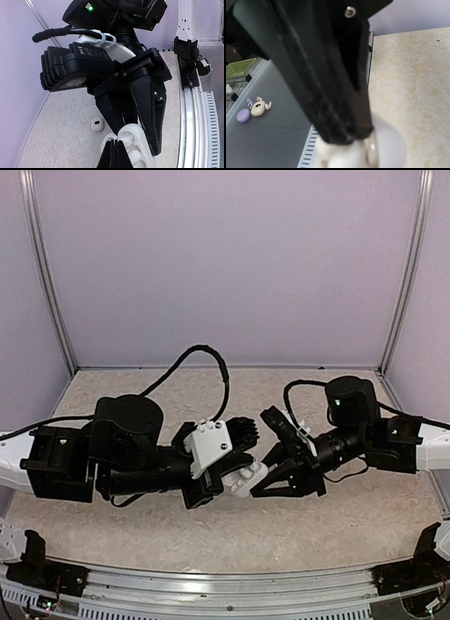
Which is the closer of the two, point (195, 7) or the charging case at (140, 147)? the charging case at (140, 147)
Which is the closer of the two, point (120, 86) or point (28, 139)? point (120, 86)
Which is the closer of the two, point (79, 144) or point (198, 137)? point (198, 137)
